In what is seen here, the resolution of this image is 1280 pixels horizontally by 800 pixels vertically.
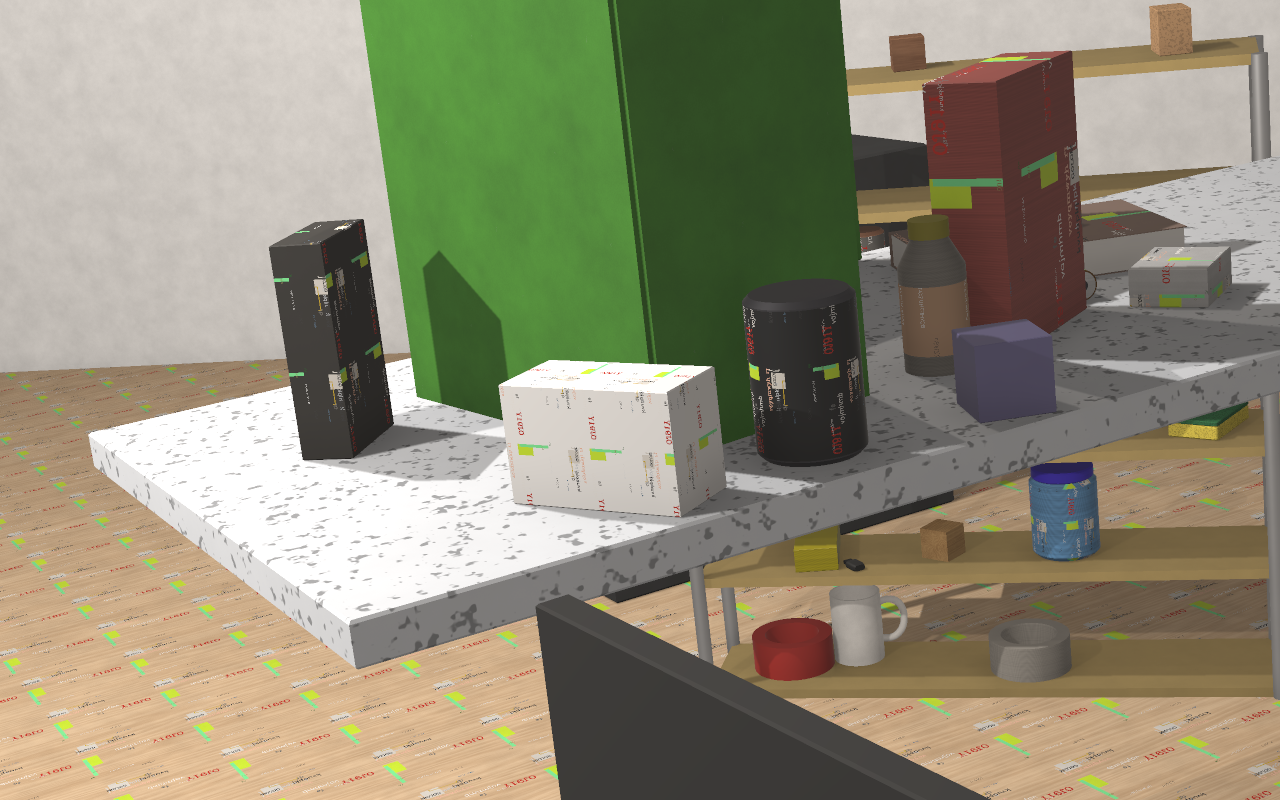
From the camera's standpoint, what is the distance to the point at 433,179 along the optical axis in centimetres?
156.0

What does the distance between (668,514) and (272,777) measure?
1671 mm

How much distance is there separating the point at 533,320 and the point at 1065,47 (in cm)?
329.0

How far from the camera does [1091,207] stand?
75.73 inches

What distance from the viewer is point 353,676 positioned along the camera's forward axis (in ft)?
10.342

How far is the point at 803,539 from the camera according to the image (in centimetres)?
289.1

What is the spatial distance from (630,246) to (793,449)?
17.0 centimetres

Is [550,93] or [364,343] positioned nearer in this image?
[550,93]

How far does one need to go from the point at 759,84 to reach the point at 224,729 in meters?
1.860

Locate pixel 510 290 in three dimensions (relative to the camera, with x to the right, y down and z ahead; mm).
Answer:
(-93, -78, 1513)

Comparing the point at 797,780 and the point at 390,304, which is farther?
the point at 390,304

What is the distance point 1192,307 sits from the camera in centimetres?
166.0

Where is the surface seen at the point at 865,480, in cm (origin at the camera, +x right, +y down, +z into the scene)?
(14.4, 5.1, 135.0)

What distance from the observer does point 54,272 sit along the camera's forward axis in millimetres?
5308

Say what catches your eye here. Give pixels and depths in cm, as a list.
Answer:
- box (1010, 184): 155.1 cm

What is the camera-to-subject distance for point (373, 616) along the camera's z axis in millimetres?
1198

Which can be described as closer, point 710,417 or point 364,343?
point 710,417

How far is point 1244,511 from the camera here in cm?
340.9
